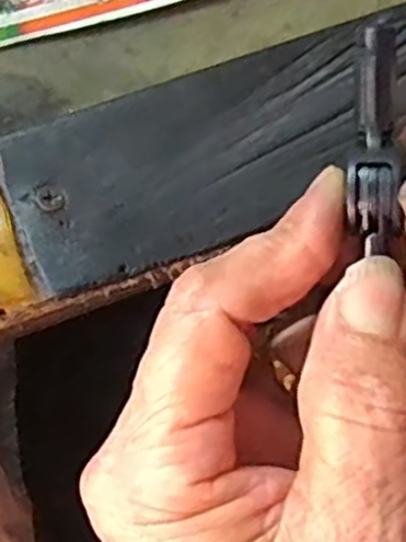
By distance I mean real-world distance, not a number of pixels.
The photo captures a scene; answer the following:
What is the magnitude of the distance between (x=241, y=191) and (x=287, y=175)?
1.4 centimetres

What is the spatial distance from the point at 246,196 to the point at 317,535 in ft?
0.326

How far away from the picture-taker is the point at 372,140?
16.3cm

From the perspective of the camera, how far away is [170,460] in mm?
151

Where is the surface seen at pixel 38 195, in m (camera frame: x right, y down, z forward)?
(-0.045, -0.021, 0.212)

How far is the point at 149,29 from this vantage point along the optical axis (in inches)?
9.43

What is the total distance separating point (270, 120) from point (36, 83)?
0.229 feet

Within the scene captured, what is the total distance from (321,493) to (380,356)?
2.8 cm

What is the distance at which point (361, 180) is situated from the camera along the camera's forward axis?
16.5 centimetres

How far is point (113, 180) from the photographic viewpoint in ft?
0.712

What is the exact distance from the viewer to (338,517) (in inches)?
5.90

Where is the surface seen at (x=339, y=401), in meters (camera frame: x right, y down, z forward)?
(0.025, 0.024, 0.154)

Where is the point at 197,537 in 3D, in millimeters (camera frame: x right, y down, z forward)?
(-1, 49, 150)

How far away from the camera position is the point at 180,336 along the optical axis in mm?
154

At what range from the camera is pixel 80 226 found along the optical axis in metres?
0.212

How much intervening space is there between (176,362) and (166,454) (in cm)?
1.7

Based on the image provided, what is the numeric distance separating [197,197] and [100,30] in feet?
0.208

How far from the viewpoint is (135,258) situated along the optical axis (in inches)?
8.42
